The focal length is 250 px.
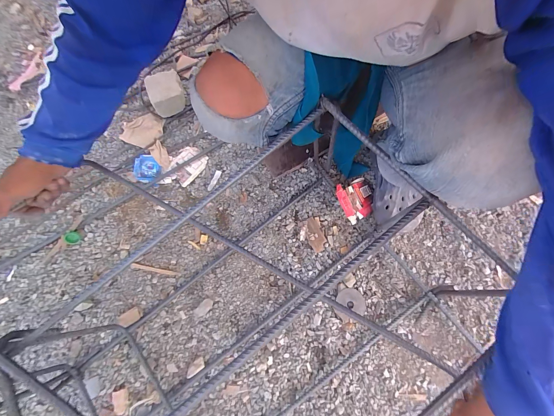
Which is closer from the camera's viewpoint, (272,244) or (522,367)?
(522,367)

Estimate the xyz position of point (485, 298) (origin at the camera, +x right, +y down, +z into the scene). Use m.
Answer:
(0.432, 0.188, 0.526)

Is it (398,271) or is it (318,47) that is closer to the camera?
(318,47)

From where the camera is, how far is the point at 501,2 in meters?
0.14

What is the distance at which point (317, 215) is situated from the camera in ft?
1.98

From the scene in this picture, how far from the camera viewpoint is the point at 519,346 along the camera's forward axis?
237mm

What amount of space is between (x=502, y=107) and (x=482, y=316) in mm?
504

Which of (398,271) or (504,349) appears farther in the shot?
(398,271)

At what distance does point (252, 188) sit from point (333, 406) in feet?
1.60

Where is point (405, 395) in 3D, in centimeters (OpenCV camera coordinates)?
(24.9, 36.4, 49.3)

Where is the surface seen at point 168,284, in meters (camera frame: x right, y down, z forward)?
(-0.248, 0.174, 0.582)

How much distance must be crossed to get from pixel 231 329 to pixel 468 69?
56.0cm

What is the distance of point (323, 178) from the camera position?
0.60 m

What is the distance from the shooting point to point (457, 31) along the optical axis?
0.17 metres

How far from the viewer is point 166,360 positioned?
1.732ft

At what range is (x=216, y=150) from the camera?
2.219 feet

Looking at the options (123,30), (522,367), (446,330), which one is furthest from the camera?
(446,330)

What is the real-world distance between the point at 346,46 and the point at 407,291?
0.49 m

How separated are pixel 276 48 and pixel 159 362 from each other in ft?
2.01

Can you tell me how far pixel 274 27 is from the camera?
11.36 inches

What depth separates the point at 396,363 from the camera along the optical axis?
0.51 m

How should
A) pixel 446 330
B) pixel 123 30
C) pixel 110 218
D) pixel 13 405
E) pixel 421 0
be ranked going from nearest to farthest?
pixel 421 0, pixel 13 405, pixel 123 30, pixel 446 330, pixel 110 218

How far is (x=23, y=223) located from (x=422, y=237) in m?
0.99
